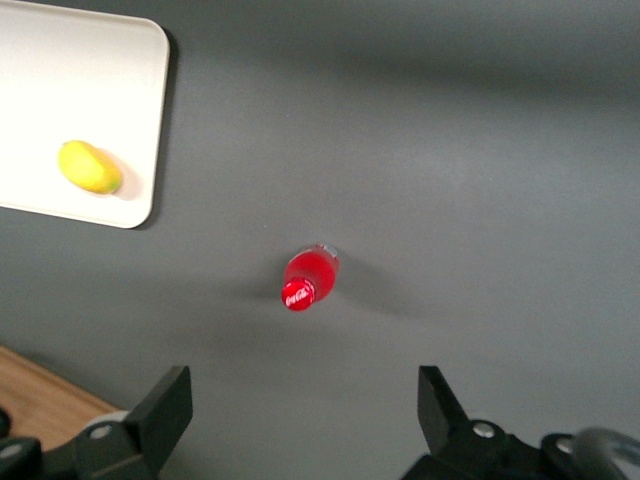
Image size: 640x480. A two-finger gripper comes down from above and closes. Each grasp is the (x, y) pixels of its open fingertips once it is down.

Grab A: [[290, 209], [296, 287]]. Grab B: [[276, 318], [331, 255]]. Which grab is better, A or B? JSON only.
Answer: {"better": "B", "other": "finger_hits_object"}

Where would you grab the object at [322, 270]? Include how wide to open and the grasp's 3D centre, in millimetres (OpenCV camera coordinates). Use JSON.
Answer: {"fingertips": [[268, 273], [340, 288]], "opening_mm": 66, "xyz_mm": [-18, 36, 344]}

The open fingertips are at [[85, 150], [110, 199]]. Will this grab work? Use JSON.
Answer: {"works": false, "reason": "finger_hits_object"}

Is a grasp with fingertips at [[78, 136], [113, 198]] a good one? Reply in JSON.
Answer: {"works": true}

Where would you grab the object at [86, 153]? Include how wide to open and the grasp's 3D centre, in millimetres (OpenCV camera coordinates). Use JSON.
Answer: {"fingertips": [[72, 187], [114, 151]], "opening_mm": 73, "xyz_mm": [-292, -90, 483]}

